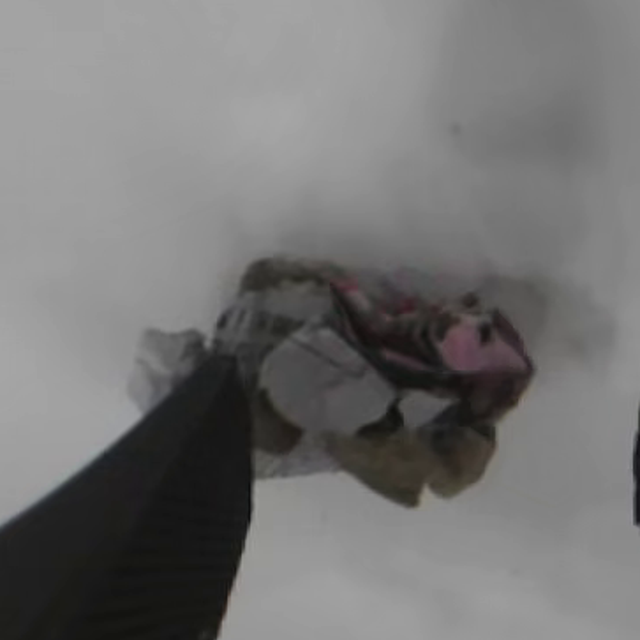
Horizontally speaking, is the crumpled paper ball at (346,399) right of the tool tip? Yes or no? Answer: No
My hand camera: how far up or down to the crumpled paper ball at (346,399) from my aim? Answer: Down: 0.001 meters
